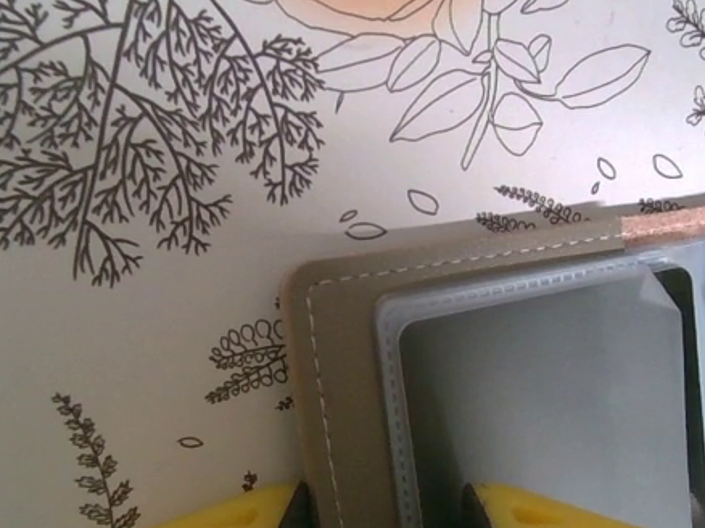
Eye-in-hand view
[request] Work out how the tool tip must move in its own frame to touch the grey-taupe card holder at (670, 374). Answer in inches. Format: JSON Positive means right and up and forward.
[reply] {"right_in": 2.0, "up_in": 0.4, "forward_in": 0.9}
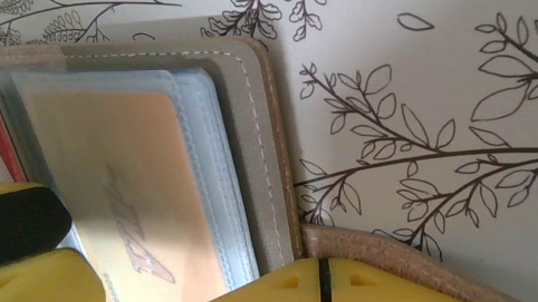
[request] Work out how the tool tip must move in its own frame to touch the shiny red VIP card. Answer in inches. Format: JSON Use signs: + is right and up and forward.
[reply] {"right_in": -3.6, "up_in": 0.6, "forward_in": 1.5}
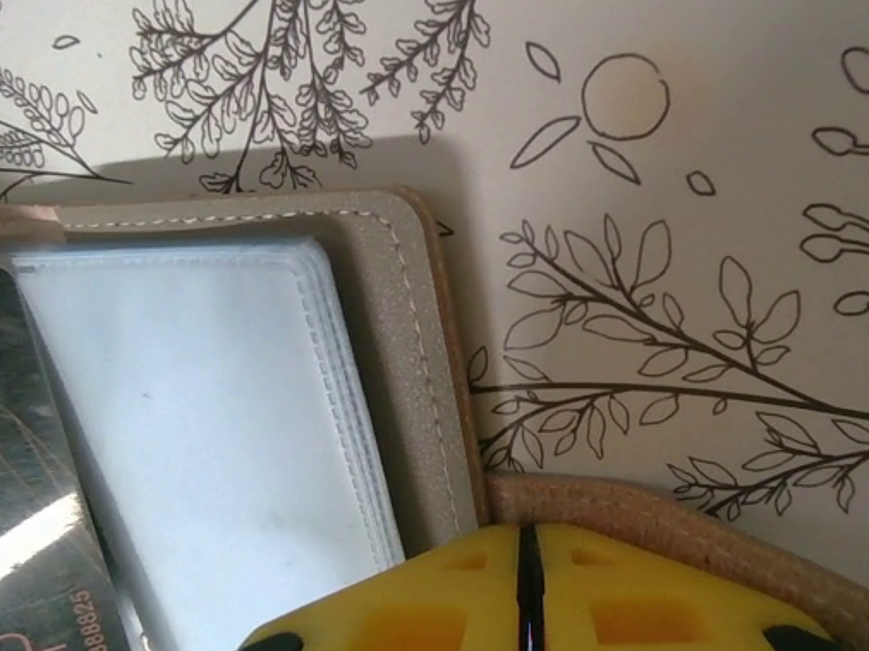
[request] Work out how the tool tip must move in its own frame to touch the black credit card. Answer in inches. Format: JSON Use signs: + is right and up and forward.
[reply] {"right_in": -3.2, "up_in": -1.0, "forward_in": 0.3}
